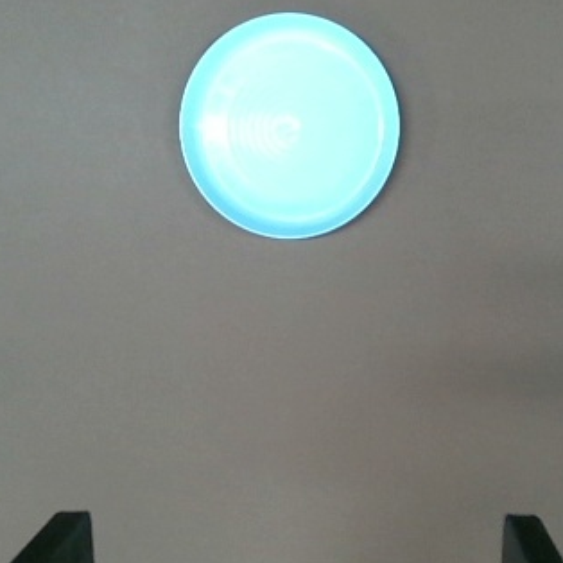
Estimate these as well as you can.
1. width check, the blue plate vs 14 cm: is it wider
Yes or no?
yes
